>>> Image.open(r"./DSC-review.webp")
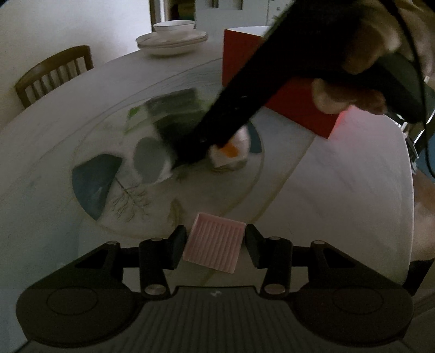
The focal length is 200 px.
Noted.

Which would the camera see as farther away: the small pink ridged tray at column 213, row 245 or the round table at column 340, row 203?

the round table

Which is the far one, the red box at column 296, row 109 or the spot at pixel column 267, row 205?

the red box at column 296, row 109

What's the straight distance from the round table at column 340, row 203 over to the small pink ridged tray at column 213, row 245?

14.6 centimetres

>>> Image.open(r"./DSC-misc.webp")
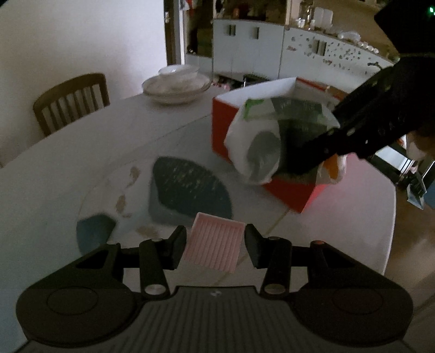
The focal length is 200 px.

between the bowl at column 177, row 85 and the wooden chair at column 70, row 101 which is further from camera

the wooden chair

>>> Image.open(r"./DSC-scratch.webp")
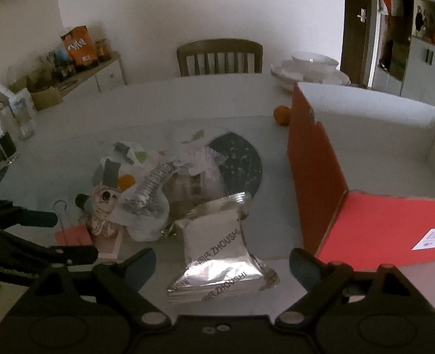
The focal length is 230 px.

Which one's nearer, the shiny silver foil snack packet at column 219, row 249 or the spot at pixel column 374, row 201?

the spot at pixel column 374, row 201

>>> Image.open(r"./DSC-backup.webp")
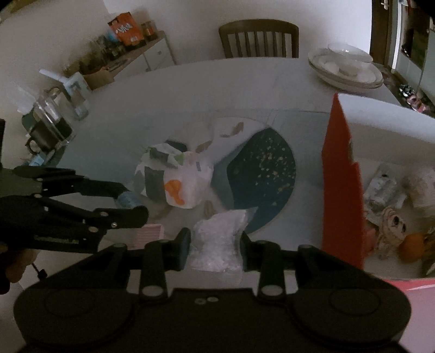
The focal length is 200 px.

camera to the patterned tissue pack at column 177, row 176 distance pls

25.5 centimetres

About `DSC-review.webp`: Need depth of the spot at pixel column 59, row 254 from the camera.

14.4 centimetres

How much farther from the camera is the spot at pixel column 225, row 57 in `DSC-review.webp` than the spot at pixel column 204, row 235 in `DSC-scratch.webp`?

10.3 centimetres

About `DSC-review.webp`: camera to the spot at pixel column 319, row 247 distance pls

8.6 centimetres

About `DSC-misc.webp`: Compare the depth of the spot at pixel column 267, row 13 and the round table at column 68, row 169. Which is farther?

the spot at pixel column 267, row 13

